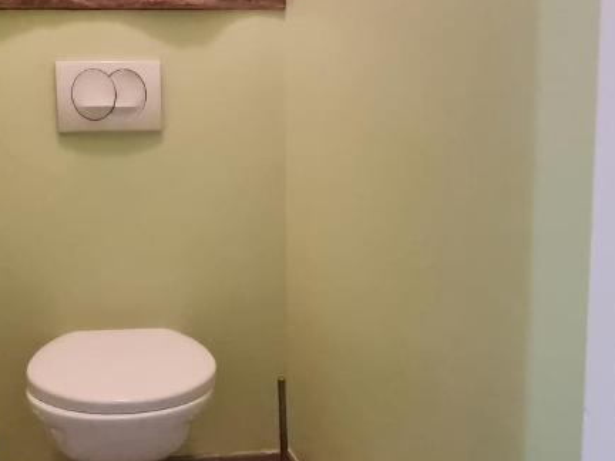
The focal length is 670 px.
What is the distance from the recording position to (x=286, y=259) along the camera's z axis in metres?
1.80

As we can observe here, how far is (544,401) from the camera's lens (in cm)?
77

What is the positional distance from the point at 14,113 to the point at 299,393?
1.01 metres

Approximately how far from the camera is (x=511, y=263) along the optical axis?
2.72ft

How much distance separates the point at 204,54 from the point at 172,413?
36.8 inches

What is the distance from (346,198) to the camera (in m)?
1.36

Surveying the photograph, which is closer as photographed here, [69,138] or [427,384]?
[427,384]

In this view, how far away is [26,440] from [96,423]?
0.66 metres

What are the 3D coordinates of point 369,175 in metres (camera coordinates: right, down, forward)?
(0.10, -0.10, 1.24)

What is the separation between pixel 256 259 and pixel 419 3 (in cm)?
91

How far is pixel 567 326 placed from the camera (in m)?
0.74

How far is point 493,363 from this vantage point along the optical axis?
2.84 ft

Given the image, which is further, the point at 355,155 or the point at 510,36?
the point at 355,155

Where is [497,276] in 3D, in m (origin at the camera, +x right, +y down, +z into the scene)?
(0.22, 0.06, 0.85)

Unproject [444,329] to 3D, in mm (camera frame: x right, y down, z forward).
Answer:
(186, 140, 979)

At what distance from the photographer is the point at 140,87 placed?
5.37ft

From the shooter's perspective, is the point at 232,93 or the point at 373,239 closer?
the point at 373,239

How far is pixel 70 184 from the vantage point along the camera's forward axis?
5.35ft

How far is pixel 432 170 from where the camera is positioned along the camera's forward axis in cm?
101

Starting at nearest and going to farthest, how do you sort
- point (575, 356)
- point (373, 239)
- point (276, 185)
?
point (575, 356) → point (373, 239) → point (276, 185)

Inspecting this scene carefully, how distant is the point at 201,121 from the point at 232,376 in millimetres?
690

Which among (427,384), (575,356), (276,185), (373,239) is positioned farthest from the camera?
(276,185)

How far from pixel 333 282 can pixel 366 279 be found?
7.5 inches
